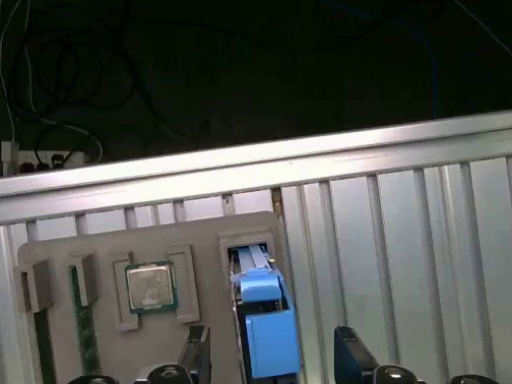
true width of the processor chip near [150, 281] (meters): 0.035
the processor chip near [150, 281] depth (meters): 0.306
